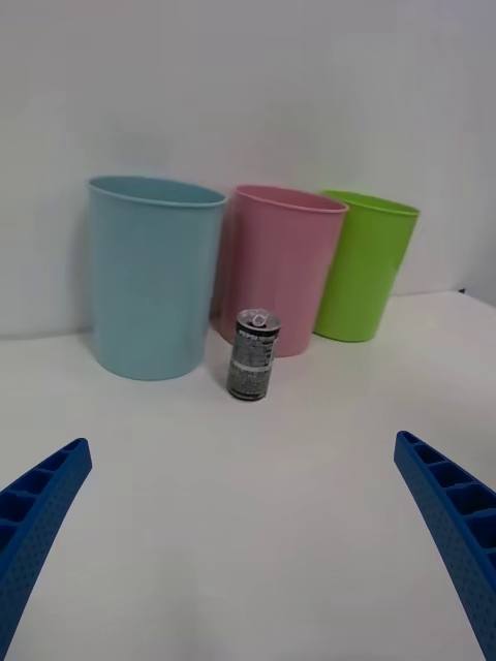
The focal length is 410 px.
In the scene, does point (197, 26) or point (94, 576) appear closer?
point (94, 576)

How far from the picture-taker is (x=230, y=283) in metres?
0.595

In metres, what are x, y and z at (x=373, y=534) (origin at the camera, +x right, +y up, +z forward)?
(0.107, -0.170, 0.339)

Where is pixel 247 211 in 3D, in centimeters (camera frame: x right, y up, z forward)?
(0.1, 15.9, 53.1)

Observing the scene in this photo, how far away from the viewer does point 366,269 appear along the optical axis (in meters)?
0.622

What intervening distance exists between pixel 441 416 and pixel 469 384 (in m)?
0.125

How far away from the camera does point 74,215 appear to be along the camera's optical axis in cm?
51.9

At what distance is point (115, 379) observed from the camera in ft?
1.651

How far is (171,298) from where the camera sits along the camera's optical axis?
463mm

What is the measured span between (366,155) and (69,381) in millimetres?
593

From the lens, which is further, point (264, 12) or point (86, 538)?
point (264, 12)

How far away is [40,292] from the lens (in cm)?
53.9

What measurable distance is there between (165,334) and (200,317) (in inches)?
2.08

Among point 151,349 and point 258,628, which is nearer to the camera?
point 258,628

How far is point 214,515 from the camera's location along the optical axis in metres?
0.336

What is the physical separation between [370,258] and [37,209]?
0.461 meters

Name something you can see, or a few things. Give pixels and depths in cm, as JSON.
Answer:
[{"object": "can", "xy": [253, 353], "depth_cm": 46.8}]

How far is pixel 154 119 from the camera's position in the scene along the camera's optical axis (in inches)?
20.20
